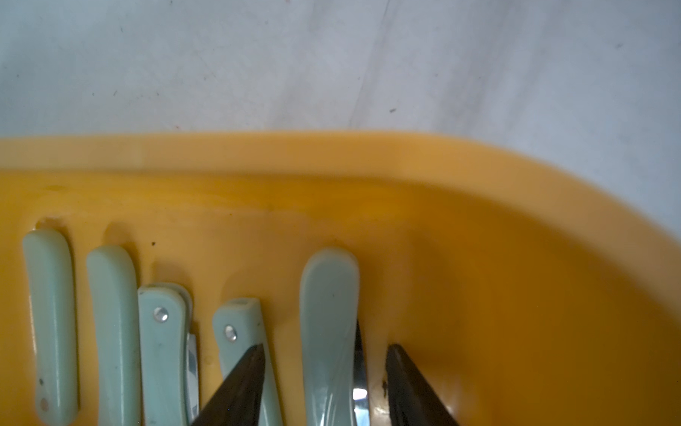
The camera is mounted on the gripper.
Looking through the camera, point column 192, row 41 is about ten centimetres away.
The range from the camera to point column 192, row 319 is ten centimetres.
The distance of point column 284, row 254 from point column 192, row 319 is about five centimetres.
